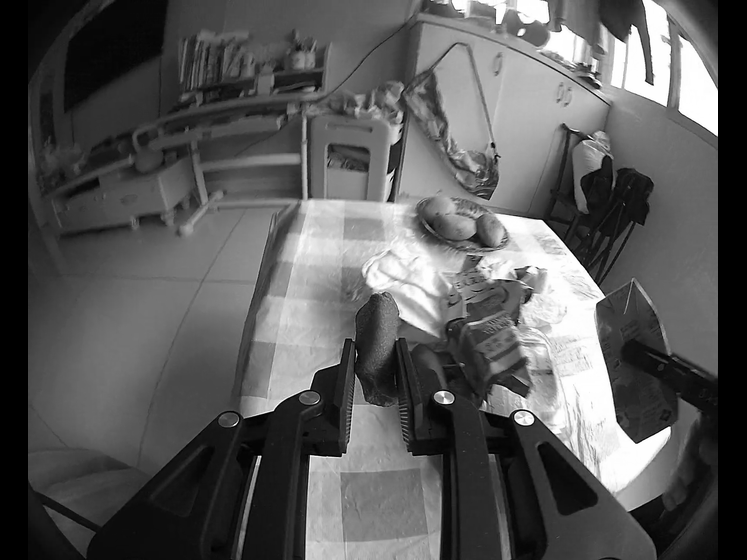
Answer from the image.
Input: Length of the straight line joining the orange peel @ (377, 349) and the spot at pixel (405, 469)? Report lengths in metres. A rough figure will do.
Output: 0.11 meters
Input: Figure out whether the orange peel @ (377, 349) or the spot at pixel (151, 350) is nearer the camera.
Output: The orange peel @ (377, 349)
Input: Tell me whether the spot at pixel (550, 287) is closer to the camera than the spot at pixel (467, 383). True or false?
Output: False
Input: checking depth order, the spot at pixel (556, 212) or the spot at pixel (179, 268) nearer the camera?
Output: The spot at pixel (179, 268)
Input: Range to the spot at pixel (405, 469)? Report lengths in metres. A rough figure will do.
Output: 0.15 meters
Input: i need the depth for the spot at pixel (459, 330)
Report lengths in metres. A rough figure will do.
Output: 0.20 meters
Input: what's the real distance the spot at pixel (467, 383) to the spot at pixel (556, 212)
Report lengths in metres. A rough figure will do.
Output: 1.49 meters
